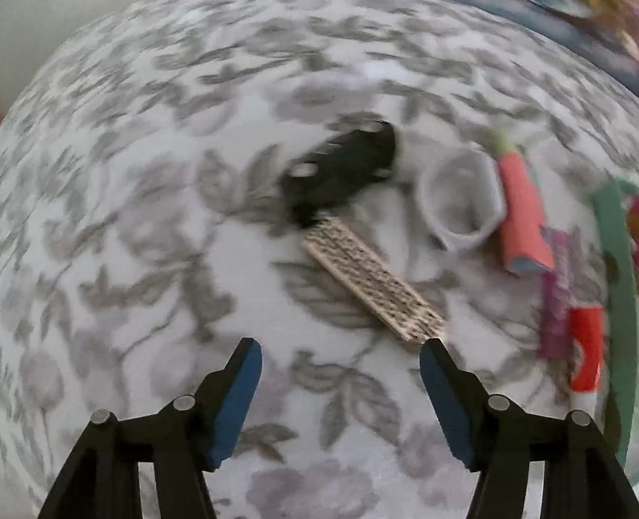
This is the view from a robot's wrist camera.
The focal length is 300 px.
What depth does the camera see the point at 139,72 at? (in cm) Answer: 21.9 cm
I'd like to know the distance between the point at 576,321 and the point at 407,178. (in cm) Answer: 13.2 cm
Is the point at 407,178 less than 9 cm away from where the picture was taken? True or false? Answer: false
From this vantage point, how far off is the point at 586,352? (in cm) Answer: 11.3 cm
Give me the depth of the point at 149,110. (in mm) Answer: 197 mm
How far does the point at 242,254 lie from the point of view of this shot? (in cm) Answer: 15.7 cm
